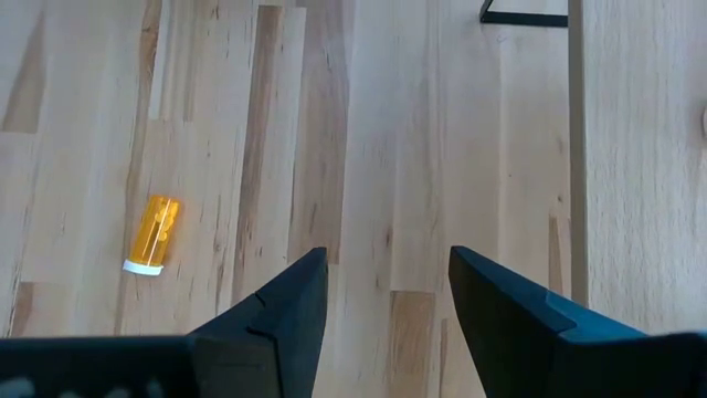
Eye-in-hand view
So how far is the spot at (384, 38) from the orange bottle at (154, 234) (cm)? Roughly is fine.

26 cm

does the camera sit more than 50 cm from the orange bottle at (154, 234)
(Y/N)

N

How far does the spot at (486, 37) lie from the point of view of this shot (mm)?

322 mm

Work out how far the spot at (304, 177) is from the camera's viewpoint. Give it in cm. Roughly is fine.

31 cm

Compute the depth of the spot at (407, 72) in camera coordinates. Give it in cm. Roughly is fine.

32 cm

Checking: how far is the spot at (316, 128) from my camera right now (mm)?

310 mm

